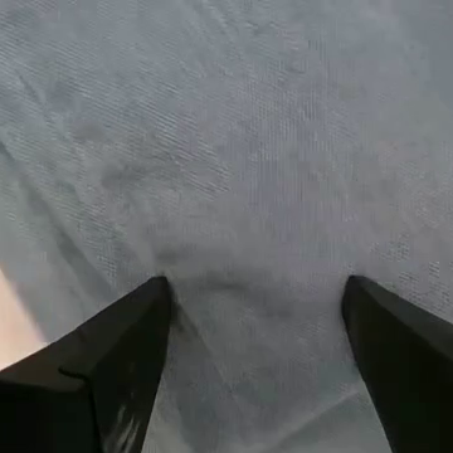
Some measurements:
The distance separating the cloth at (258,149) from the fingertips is 3.9 centimetres.
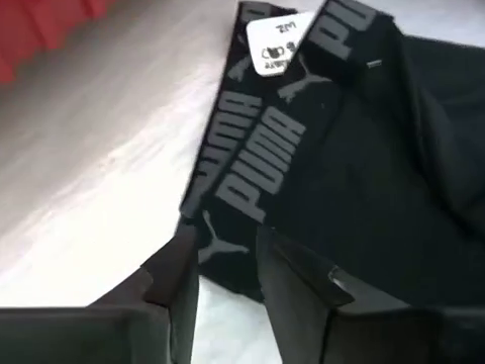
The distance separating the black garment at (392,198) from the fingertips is 13.3 centimetres.
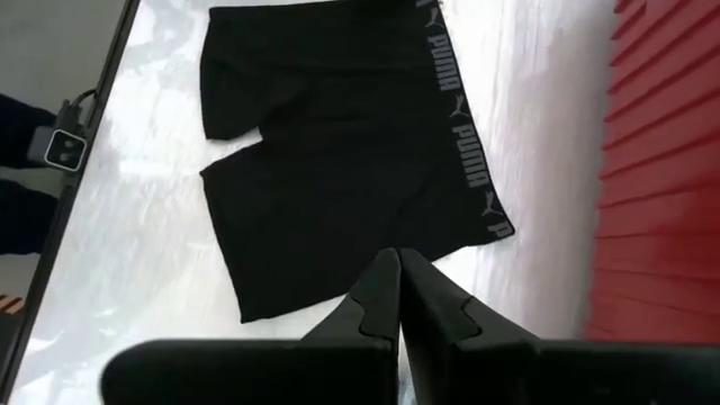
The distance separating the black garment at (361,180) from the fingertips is 34.4 centimetres.
